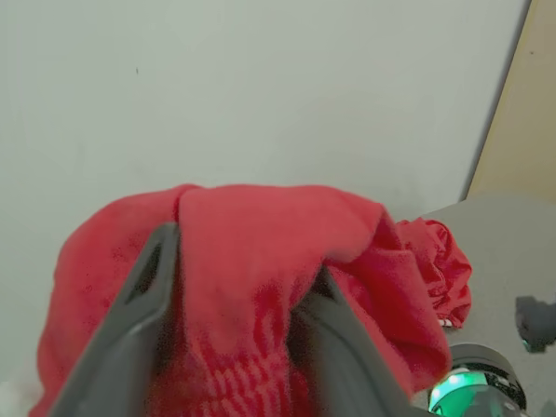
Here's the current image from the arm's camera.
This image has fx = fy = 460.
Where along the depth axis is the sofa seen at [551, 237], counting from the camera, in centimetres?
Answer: Approximately 87.5 cm.
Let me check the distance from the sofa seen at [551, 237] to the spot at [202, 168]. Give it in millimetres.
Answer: Approximately 641 mm.
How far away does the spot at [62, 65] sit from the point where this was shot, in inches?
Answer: Approximately 22.1 in.
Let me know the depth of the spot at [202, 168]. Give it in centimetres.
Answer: Approximately 81.0 cm.
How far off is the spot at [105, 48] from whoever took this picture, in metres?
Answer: Approximately 0.596 m.
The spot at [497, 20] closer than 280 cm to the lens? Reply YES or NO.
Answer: YES.
